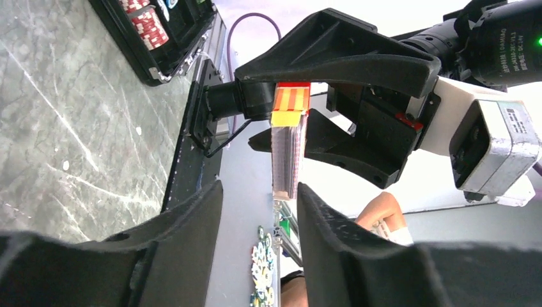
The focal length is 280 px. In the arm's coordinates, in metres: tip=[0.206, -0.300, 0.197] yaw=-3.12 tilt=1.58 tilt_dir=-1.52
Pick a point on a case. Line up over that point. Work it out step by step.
Case: pixel (156, 64)
Spot straight below the gripper: (19, 234)
Error right in the picture ~ 0.007 m
Error up in the picture ~ 0.216 m
Picture right, in the arm's axes = (cos(yaw), sin(yaw)) = (cos(-3.12), sin(-3.12)) = (-1.000, -0.022)
Picture up, in the arm's axes = (-sin(yaw), cos(yaw)) = (0.022, -1.000)
Move = error right * picture right + error up * picture up = 0.007 * (-1.000, -0.022) + 0.216 * (0.022, -1.000) = (-0.002, -0.216) m
Target = tip + move = (0.206, -0.300) + (-0.002, -0.216) = (0.204, -0.516) m
Length of the move = sqrt((-0.002)**2 + (-0.216)**2) = 0.216 m
Already lined up (within 0.02 m)? 0.216 >= 0.02, so no
